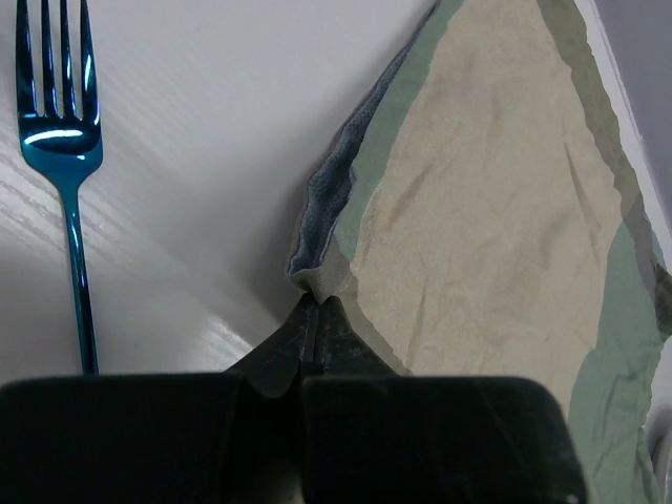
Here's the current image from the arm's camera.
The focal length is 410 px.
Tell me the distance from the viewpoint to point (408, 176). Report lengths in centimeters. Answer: I'd estimate 23.4 centimeters.
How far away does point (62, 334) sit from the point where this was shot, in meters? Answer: I'd estimate 0.137 meters.
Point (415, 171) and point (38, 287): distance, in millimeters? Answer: Best guess: 186 millimeters.
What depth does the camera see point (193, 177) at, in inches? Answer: Around 6.5 inches.
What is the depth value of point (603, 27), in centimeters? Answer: Approximately 46.1 centimeters.
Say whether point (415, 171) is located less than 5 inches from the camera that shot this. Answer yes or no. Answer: No.
